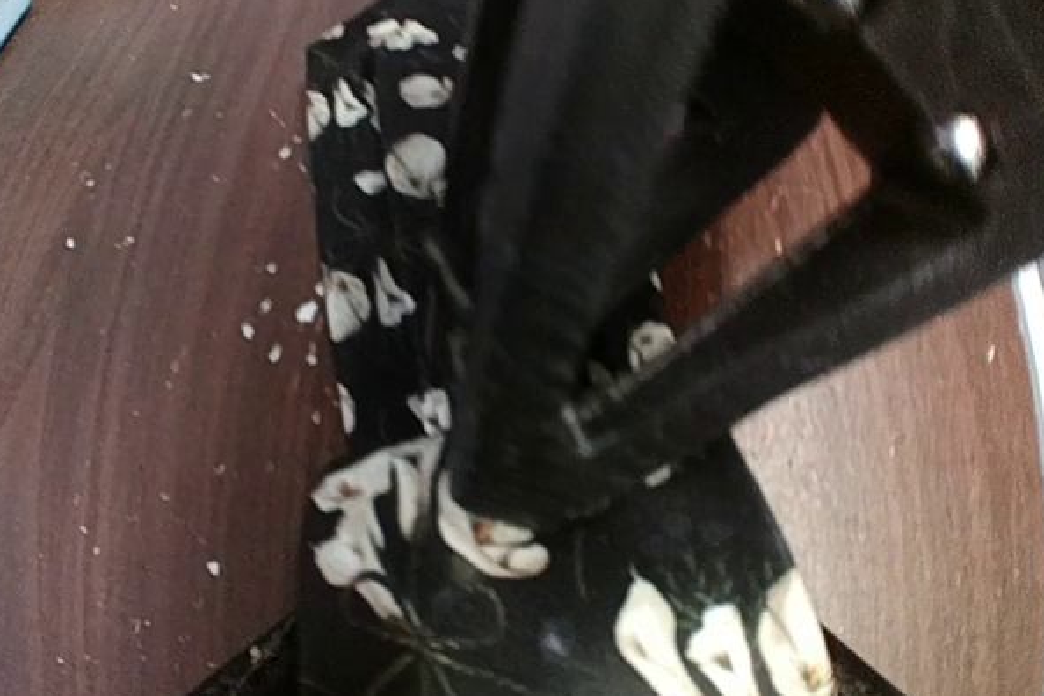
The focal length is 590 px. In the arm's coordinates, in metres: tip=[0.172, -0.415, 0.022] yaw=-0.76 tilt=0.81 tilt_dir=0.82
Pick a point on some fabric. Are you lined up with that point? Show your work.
Fabric: at (652, 624)
Going straight down, the gripper lands at: (544, 646)
Offset right in the picture ~ 0.014 m
Offset up in the picture ~ 0.007 m
Picture right, in the arm's axes = (cos(yaw), sin(yaw)) = (cos(-0.76), sin(-0.76)) = (0.725, -0.689)
Picture up, in the arm's axes = (-sin(yaw), cos(yaw)) = (0.689, 0.725)
Move = offset right * picture right + offset up * picture up = 0.014 * (0.725, -0.689) + 0.007 * (0.689, 0.725) = (0.015, -0.005) m
Target = tip + move = (0.172, -0.415) + (0.015, -0.005) = (0.187, -0.420) m
Distance to move = sqrt(0.015**2 + (-0.005)**2) = 0.016 m
Lined up (within 0.02 m)? 0.016 < 0.02, so yes
